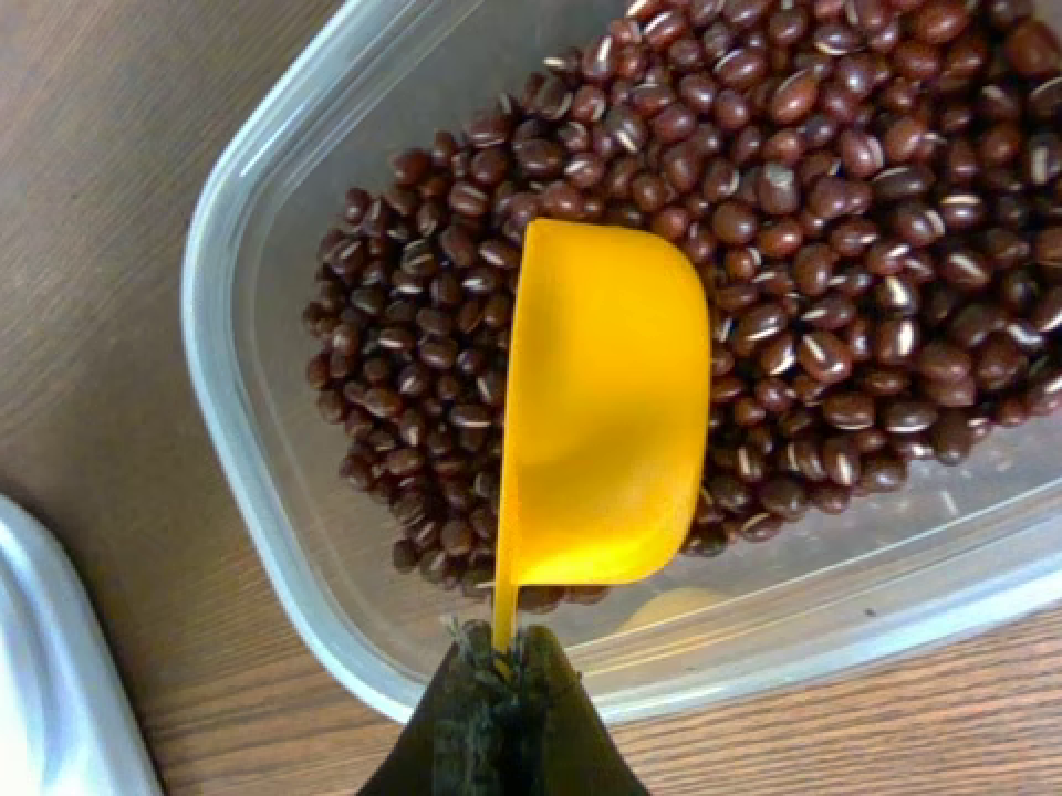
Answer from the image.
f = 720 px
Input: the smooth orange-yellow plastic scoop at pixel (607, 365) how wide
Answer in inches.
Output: 1.2
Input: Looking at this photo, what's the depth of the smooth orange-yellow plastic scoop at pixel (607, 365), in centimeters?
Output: 10.0
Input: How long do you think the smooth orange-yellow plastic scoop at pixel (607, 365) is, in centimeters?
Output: 5.4
